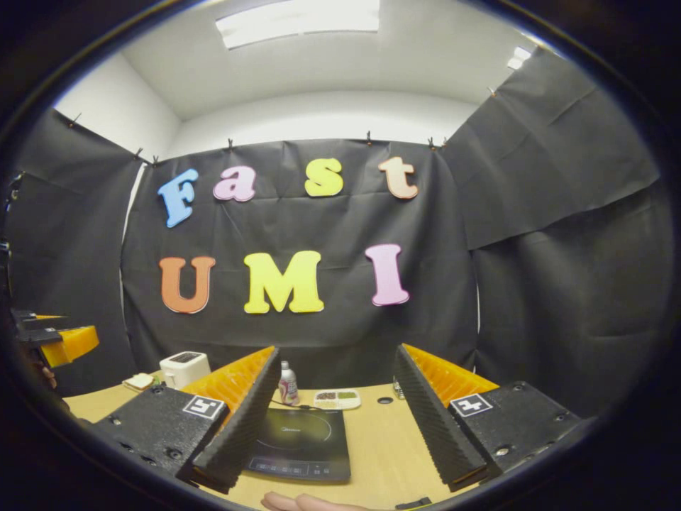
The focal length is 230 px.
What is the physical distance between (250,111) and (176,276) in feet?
6.415

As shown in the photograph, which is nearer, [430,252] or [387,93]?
[430,252]

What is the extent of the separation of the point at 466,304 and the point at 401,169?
89.3cm

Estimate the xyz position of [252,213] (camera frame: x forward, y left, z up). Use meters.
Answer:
(1.080, 0.446, 0.246)

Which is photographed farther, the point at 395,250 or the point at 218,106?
the point at 218,106

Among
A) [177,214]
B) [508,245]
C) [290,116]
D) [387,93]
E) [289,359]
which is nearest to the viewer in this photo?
[508,245]

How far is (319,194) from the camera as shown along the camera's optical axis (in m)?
1.157

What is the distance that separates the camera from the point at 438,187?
114.8 cm

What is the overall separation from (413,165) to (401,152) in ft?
0.440

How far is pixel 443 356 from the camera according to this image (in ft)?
2.935

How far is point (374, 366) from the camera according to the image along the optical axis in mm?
896

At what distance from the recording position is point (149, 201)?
1005mm

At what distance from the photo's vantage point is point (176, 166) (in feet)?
3.638

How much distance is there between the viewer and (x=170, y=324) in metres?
0.834

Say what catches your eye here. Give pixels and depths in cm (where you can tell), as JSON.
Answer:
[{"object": "bottle", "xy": [287, 383], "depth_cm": 62.4}, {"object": "plate", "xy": [139, 382]}, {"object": "small snack tray", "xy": [337, 399], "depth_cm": 65.6}]

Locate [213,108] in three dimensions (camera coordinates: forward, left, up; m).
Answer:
(1.844, 1.509, 2.039)

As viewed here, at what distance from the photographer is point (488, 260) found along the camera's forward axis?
2.945ft

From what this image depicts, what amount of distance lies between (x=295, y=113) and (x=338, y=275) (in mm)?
1789
